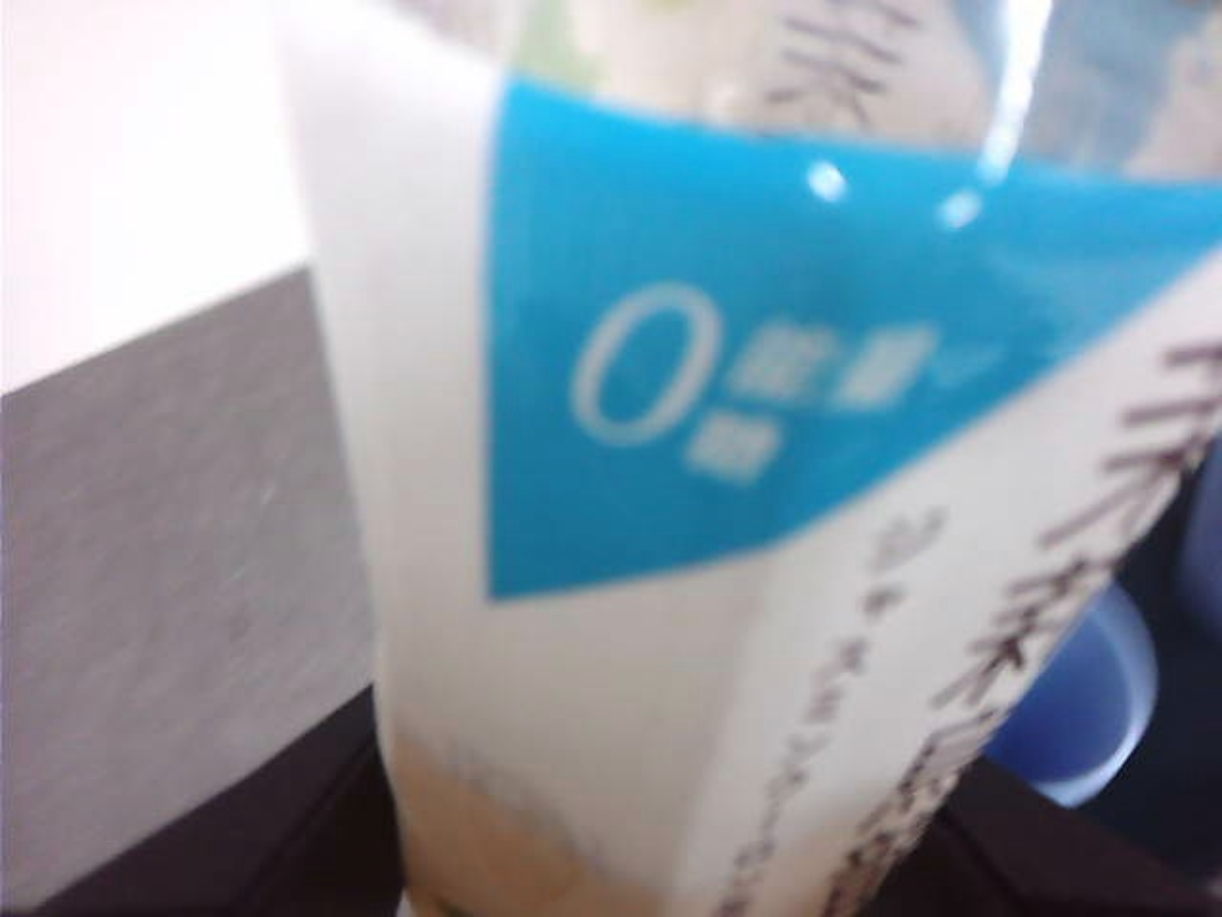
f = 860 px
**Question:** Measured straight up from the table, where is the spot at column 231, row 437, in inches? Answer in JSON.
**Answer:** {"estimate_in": 0.0}

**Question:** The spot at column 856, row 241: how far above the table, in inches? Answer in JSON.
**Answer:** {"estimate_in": 13.1}

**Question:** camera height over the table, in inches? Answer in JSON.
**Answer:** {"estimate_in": 14.4}

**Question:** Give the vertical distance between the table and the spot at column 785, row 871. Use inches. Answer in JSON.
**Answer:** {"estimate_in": 12.3}

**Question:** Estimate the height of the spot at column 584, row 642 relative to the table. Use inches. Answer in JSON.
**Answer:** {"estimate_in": 12.8}

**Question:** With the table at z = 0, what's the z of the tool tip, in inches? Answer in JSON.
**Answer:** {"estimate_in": 9.9}

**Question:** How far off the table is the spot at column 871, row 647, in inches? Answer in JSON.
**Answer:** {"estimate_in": 12.8}

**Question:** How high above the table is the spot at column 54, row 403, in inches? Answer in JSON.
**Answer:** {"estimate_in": 0.0}

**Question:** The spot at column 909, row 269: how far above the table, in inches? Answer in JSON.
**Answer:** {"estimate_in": 13.1}

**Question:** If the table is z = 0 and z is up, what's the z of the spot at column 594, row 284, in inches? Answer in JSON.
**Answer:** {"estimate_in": 13.1}

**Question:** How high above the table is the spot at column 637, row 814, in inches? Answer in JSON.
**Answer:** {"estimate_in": 12.5}

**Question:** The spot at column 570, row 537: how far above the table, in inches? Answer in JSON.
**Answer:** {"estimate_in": 13.0}

